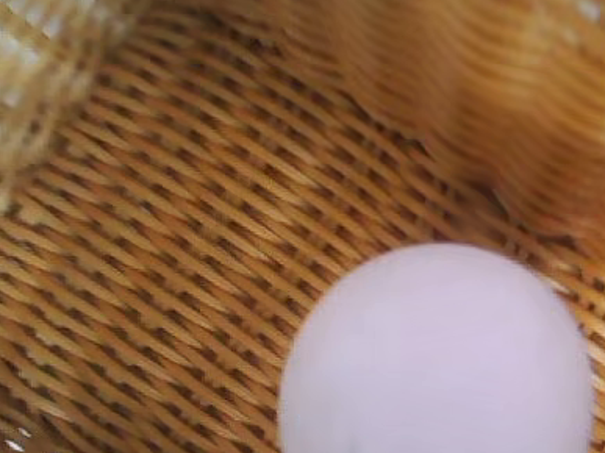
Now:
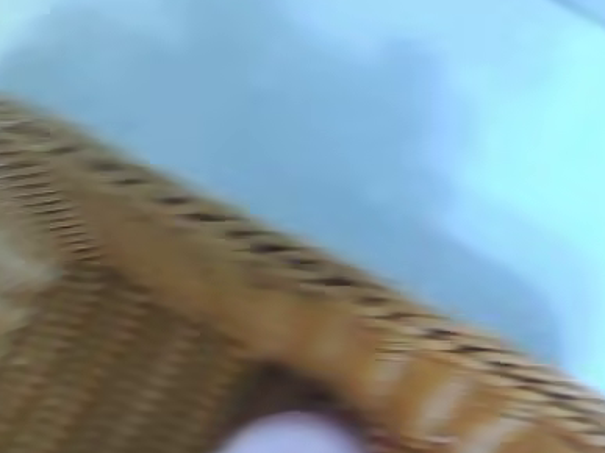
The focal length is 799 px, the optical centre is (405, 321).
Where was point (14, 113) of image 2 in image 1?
out of view
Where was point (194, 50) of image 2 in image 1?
out of view
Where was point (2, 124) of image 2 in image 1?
out of view
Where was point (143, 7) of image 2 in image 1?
out of view
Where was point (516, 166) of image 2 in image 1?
out of view
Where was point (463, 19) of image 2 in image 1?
out of view
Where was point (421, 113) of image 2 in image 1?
out of view
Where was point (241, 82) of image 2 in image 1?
out of view
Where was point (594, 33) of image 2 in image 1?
out of view
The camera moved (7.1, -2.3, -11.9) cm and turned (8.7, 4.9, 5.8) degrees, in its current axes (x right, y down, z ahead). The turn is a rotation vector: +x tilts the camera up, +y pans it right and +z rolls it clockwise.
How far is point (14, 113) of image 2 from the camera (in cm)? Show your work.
Match in image 1: out of view, so can't triangulate
Depth ≈ 26.1 cm
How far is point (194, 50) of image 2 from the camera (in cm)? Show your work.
Match in image 1: out of view, so can't triangulate
Depth ≈ 36.5 cm
